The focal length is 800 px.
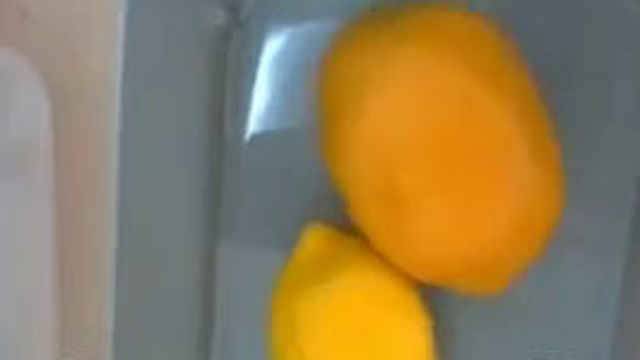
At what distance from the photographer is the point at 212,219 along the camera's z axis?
0.245m

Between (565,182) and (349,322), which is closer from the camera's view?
(349,322)

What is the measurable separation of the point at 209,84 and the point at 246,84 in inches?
0.54

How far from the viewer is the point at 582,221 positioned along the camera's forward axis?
0.242m

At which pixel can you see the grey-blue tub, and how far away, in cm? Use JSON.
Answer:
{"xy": [182, 184], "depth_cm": 21.9}

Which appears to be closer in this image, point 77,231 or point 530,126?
point 530,126

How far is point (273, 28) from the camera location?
0.244m

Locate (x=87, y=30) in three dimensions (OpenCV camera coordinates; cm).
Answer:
(-7.4, -4.7, 25.2)

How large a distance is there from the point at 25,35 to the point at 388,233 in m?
0.137

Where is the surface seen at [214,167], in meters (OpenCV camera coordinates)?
(-0.033, -0.003, 0.243)

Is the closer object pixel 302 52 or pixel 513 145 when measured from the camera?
pixel 513 145

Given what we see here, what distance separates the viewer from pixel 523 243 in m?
0.201

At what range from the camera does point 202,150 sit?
0.770ft

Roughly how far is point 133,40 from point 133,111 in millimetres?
15

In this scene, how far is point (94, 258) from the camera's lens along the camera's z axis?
0.258 metres

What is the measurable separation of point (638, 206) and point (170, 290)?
0.446 feet

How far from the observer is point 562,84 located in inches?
9.43

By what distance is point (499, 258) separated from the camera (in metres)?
0.200
